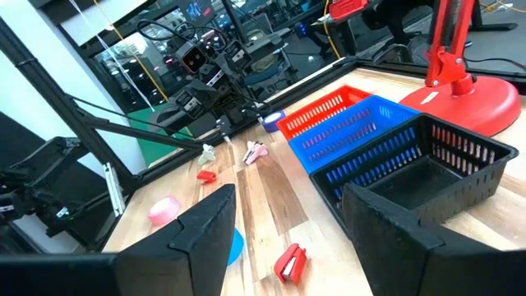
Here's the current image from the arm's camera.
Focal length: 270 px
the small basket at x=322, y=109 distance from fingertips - 0.434 meters
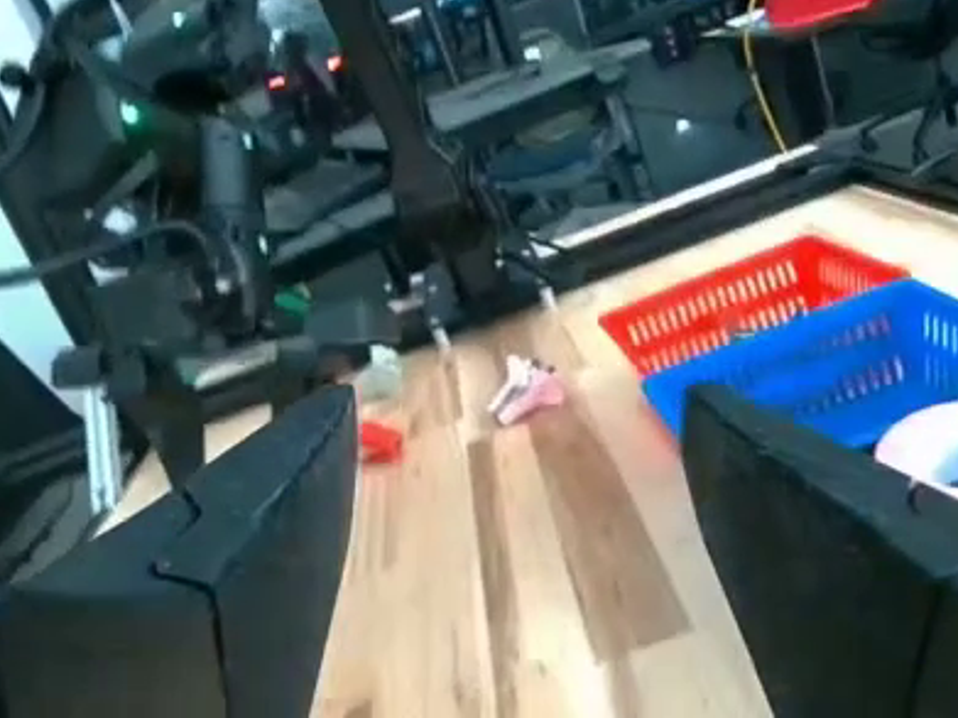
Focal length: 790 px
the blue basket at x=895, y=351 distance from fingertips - 0.385 meters
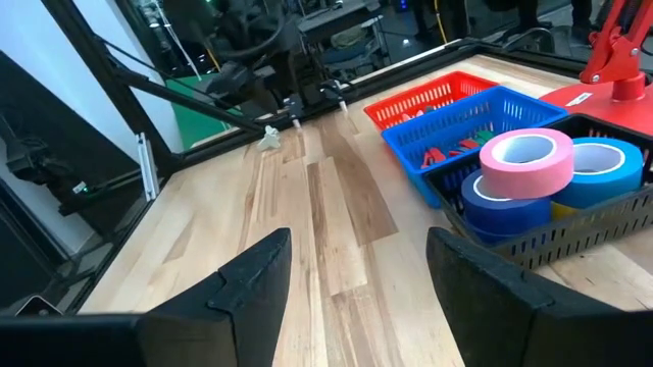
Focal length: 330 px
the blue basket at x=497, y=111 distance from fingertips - 0.358 meters
